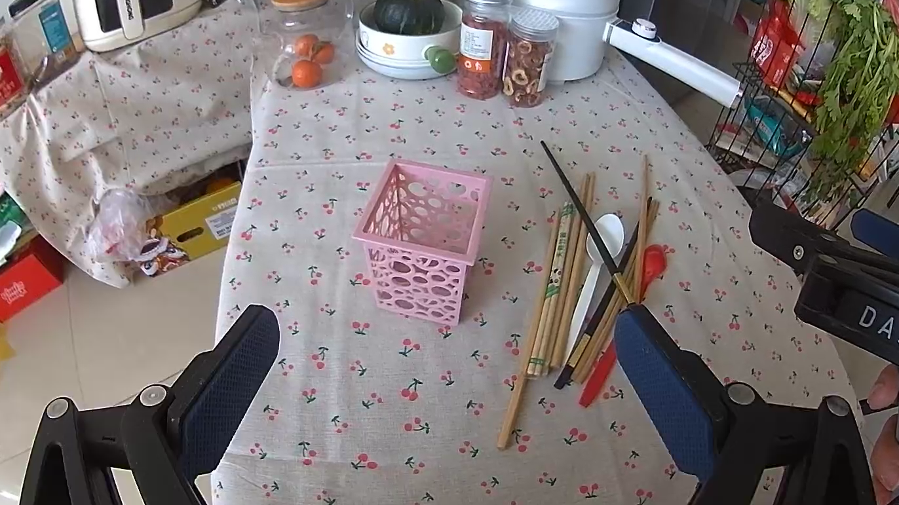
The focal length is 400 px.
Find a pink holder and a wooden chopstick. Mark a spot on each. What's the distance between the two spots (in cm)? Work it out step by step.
Pink holder: pixel (419, 228), depth ≈ 34.1 cm
Wooden chopstick: pixel (550, 249), depth ≈ 36.6 cm
Gap in the image plane ≈ 12.2 cm
Depth gap = 36.6 − 34.1 = 2.5 cm
Distance = √(gap in the image plane² + depth gap²) = √(12.2² + 2.5²) = 12.5 cm
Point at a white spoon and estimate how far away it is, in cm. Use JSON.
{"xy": [609, 226], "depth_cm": 37.7}
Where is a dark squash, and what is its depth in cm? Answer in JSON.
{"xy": [404, 10], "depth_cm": 50.5}
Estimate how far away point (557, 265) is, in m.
0.35
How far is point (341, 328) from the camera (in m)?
0.30
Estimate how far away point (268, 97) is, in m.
0.51
